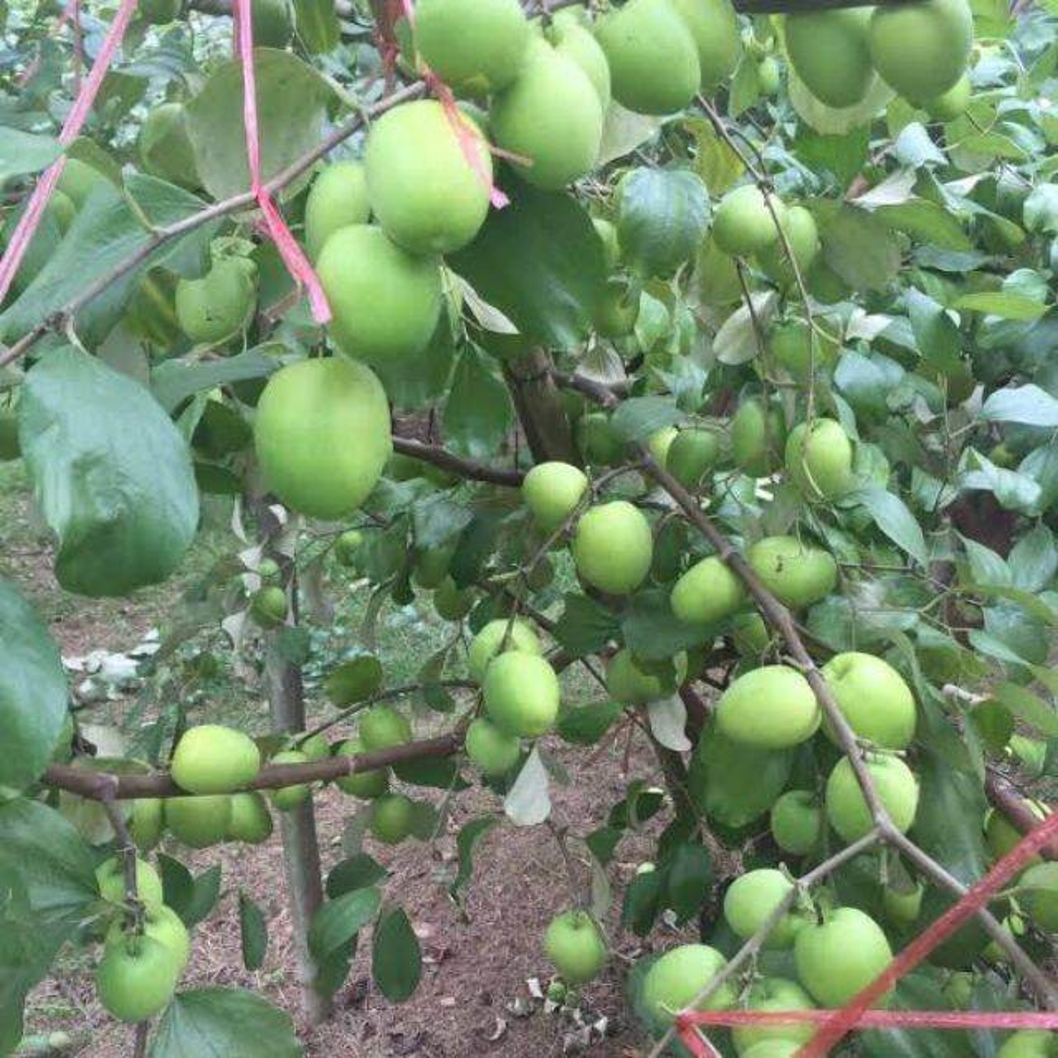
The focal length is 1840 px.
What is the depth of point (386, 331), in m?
0.596
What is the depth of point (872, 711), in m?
0.798
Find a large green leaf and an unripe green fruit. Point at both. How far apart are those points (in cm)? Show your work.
Large green leaf: at (104, 475), depth ≈ 61.9 cm
Unripe green fruit: at (323, 435), depth ≈ 62.5 cm
Gap in the image plane ≈ 7.4 cm
Depth gap = 62.5 − 61.9 = 0.6 cm
Straight-line distance = √(gap in the image plane² + depth gap²) = √(7.4² + 0.6²) = 7.4 cm
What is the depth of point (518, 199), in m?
0.679
